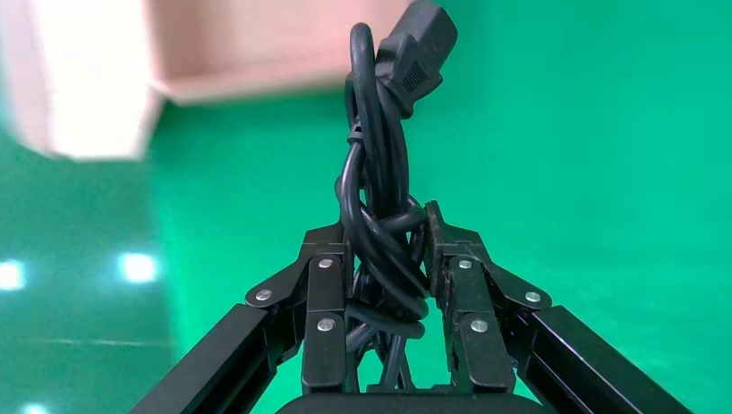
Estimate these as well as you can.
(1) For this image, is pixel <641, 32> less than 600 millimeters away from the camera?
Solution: Yes
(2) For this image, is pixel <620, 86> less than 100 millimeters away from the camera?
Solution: No
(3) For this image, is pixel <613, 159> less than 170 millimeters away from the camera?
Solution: No
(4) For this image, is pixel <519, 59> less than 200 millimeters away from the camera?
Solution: No
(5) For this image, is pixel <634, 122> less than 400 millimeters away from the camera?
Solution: Yes
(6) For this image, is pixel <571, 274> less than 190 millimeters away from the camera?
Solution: No
